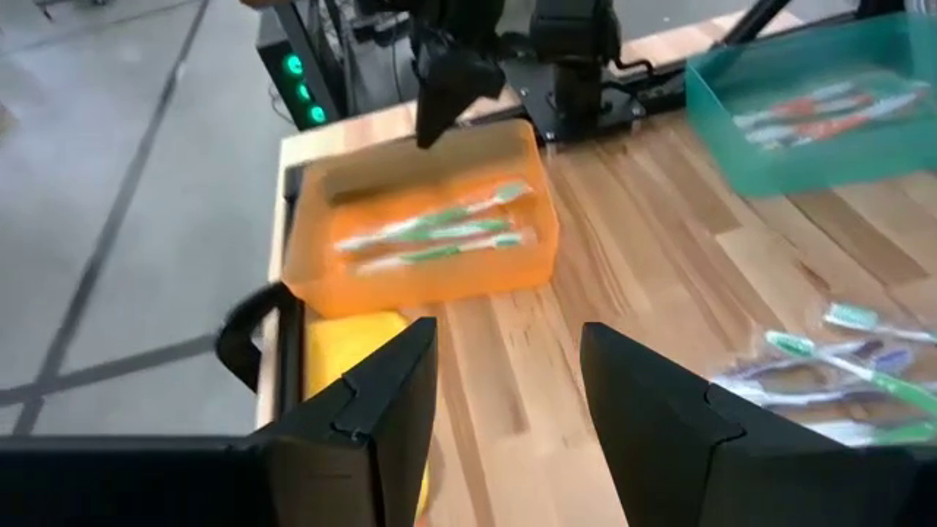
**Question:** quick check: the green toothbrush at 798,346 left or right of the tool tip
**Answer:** right

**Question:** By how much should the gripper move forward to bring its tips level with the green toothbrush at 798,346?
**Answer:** roughly 23.6 cm

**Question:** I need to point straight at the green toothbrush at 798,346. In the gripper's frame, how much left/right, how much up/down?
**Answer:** right: 25.0 cm; down: 13.1 cm

